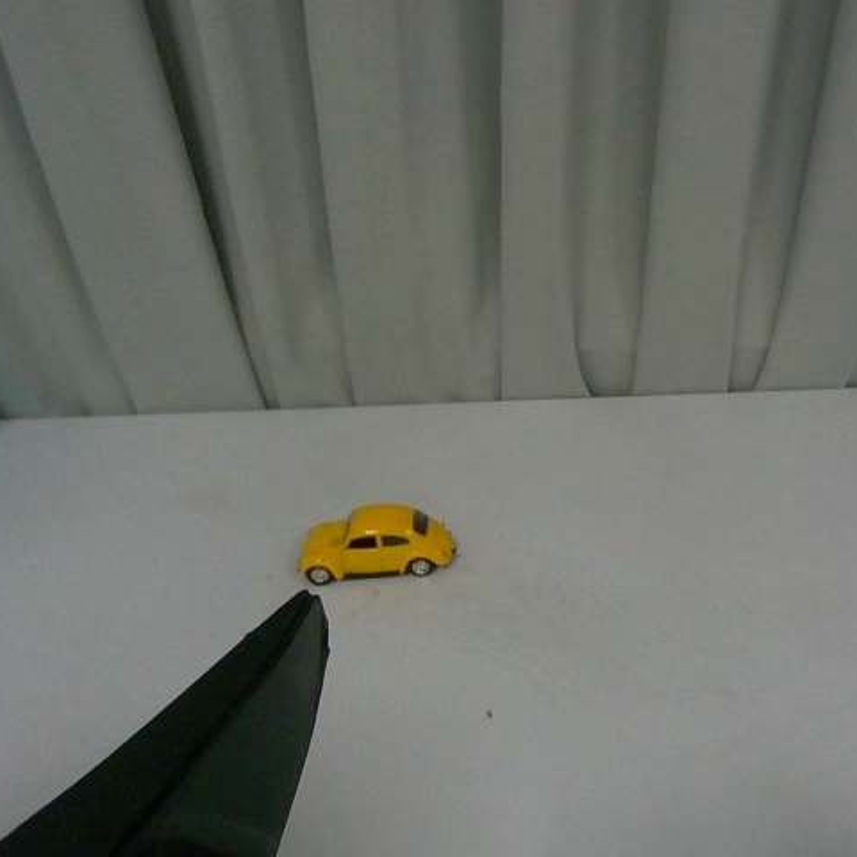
- the toy at (377, 545) fingertip range (cm): 37.4
